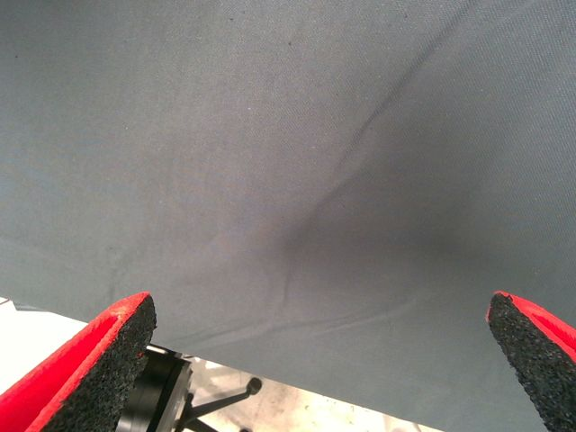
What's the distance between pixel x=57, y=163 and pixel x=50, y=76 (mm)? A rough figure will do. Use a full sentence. The distance from pixel x=57, y=163 to pixel x=50, y=76 is 49 millimeters.
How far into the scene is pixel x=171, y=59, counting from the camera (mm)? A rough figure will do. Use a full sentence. The scene depth at pixel x=171, y=59 is 176 millimeters.
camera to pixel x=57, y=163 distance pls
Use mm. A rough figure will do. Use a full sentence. From the lens, pixel x=57, y=163 is about 205 millimeters away.
